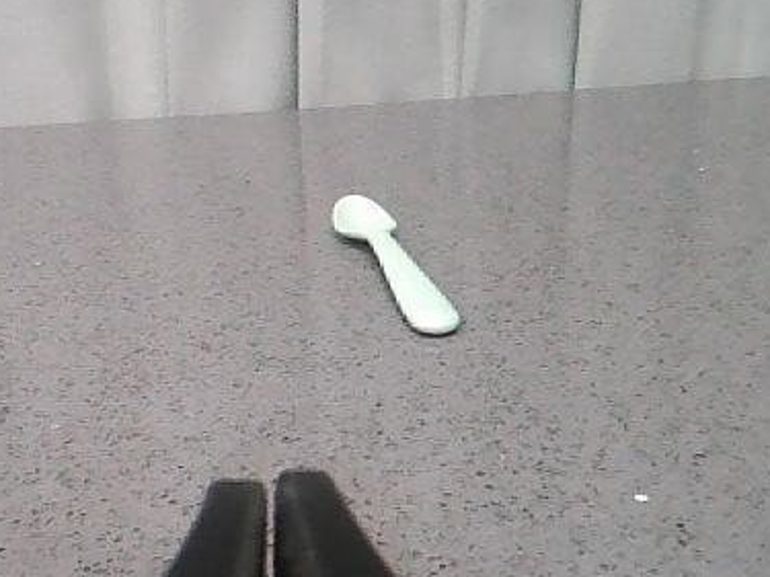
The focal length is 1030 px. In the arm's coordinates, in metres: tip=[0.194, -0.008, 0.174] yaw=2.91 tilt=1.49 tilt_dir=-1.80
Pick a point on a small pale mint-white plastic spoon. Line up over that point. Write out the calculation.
Small pale mint-white plastic spoon: pixel (360, 218)
Going straight down, the gripper lands: below the picture
Gap right in the picture: about 0.059 m
Gap up in the picture: about 0.415 m
Picture right, in the arm's axes = (cos(yaw), sin(yaw)) = (cos(2.91), sin(2.91)) = (-0.973, 0.230)
Picture up, in the arm's axes = (-sin(yaw), cos(yaw)) = (-0.230, -0.973)
Move = gap right * picture right + gap up * picture up = 0.059 * (-0.973, 0.230) + 0.415 * (-0.230, -0.973) = (-0.153, -0.390) m
Goal = tip + move = (0.194, -0.008) + (-0.153, -0.390) = (0.041, -0.398) m
Length of the move = sqrt((-0.153)^2 + (-0.390)^2) = 0.419 m
Lined up to begin with (within 0.02 m)? 0.419 >= 0.02, so no
